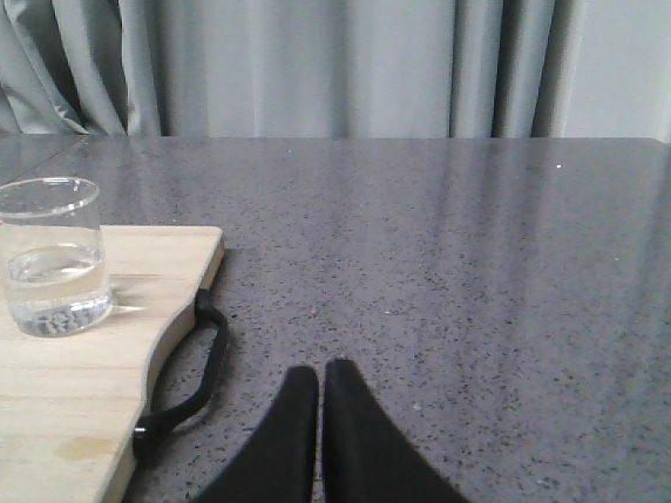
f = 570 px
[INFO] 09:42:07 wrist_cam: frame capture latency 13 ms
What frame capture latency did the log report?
13 ms

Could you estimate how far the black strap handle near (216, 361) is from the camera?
26.0 centimetres

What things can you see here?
A clear glass, a wooden board or tray, a black handle, a countertop and curtains

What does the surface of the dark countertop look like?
It is dark grey with fine speckles all over.

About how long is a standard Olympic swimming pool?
50 metres

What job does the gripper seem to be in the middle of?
It isn't clear, as the gripper is over an empty part of the counter and isn't visibly holding anything.

